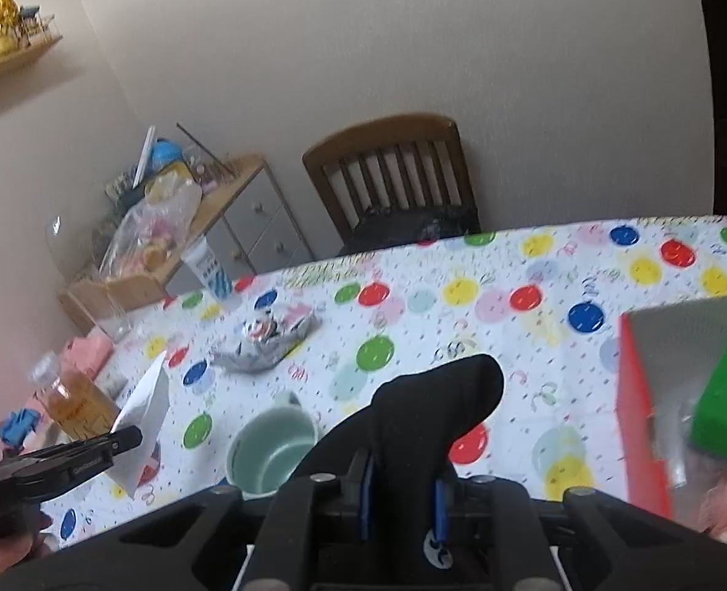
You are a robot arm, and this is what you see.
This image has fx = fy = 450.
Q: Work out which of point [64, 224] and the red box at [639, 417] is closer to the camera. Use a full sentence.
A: Looking at point [64, 224] and the red box at [639, 417], the camera sits closer to the red box at [639, 417].
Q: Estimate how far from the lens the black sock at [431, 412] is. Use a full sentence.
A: The camera sees the black sock at [431, 412] at a depth of 12.1 cm.
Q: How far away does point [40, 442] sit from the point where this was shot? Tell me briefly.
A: The scene depth at point [40, 442] is 63.1 cm.
